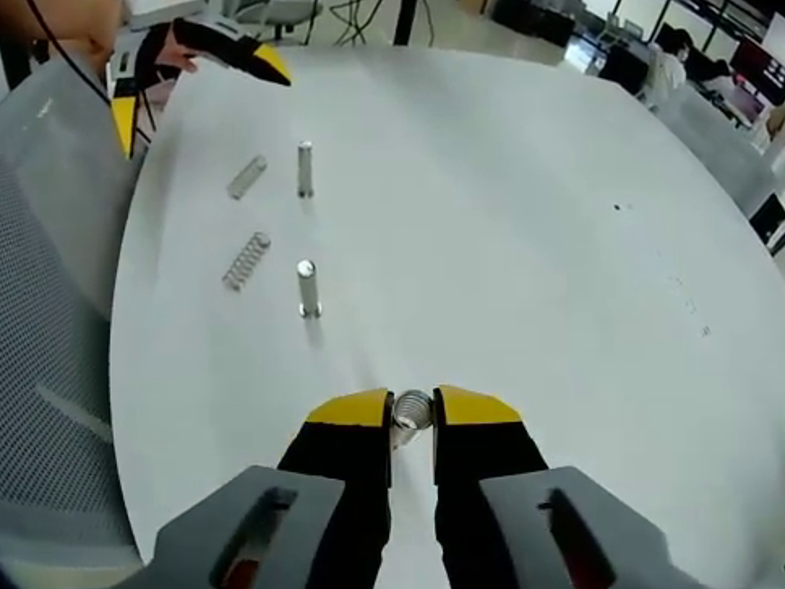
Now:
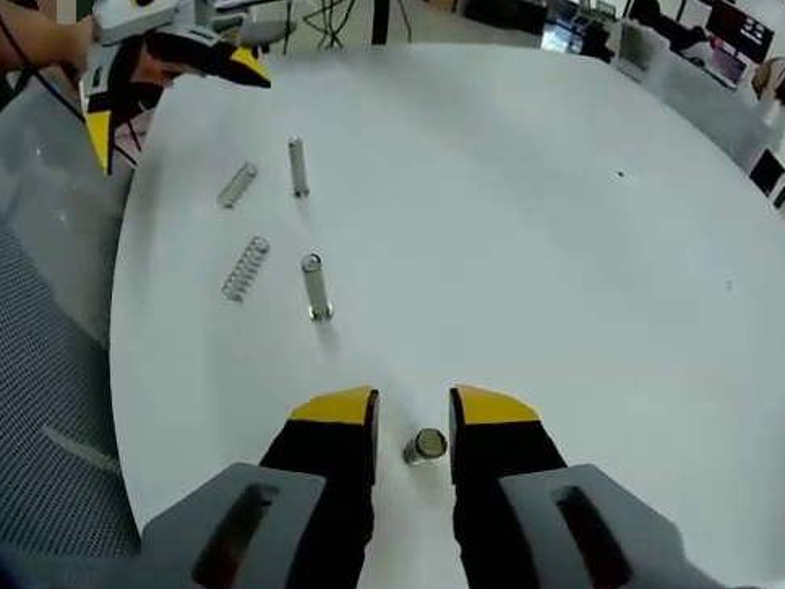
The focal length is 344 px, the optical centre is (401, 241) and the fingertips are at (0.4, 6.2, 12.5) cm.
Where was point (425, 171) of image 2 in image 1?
[428, 185]
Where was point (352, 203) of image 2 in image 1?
[353, 209]
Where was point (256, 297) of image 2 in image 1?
[253, 289]
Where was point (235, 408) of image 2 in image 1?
[226, 389]
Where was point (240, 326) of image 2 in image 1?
[237, 316]
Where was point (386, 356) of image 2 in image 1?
[369, 356]
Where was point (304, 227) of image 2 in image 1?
[305, 227]
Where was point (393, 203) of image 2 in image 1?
[392, 213]
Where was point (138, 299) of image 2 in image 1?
[144, 282]
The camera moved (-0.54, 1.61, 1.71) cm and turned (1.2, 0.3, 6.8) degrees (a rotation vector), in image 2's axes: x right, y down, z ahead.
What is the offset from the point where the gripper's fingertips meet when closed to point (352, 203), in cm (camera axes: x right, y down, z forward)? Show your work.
Match in image 1: (353, 209)
Lens distortion: small
Corrected for the turn = (353, 209) rotated by (-1.2, -0.3, -6.8) degrees = (348, 222)
Disparity in y = 222 - 203 = 19 px
Pixels from centre = 222 - 241 = -19 px
Depth = (focal length × move down - pixels from centre × move ahead) / disparity = (344 × 1.61 - (-19) × 1.71) / 19 = (553.84 - (-32.49)) / 19 = 586.33 / 19 = 30.9 cm
Right of the camera = (x - centre x) × depth / focal length = (352 - 401) × 30.9 / 344 = -4.4 cm
Down from the camera = (y - centre y) × depth / focal length = (203 - 241) × 30.9 / 344 = -3.4 cm
Offset = (right, down, depth) - fingertips = (-4.4, -3.4, 30.9) - (0.4, 6.2, 12.5) = (-4.8, -9.6, 18.4) cm
Between the fingers? no
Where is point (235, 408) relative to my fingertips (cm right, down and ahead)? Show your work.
Match in image 1: (226, 389)
Lens distortion: too large to triangulate
Depth ≈ 17.7 cm
Right of the camera ≈ -10.3 cm
Down from the camera ≈ 10.3 cm
Offset = (right, down, depth) - fingertips = (-10.3, 10.3, 17.7) - (0.4, 6.2, 12.5) = (-10.7, 4.1, 5.2) cm
Between the fingers? no
